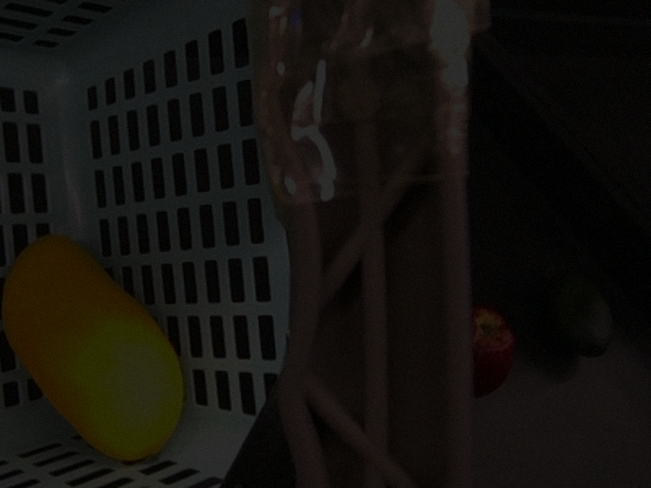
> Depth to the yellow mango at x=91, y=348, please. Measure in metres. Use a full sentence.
The distance between the lens and the yellow mango at x=91, y=348 is 0.266 meters.
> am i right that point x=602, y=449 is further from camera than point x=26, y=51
yes
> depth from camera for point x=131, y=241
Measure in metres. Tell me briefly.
The scene depth at point x=131, y=241 is 0.314 meters.
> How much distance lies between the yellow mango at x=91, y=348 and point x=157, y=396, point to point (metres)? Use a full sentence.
Measured point to point, the yellow mango at x=91, y=348 and point x=157, y=396 are 0.036 meters apart.
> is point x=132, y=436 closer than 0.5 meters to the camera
yes
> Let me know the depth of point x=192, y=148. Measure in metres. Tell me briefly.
The picture puts point x=192, y=148 at a depth of 0.281 meters.
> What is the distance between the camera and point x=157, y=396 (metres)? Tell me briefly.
The z-distance from the camera to point x=157, y=396 is 0.279 meters.
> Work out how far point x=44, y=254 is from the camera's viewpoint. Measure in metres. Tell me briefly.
The z-distance from the camera to point x=44, y=254 is 0.286 meters.
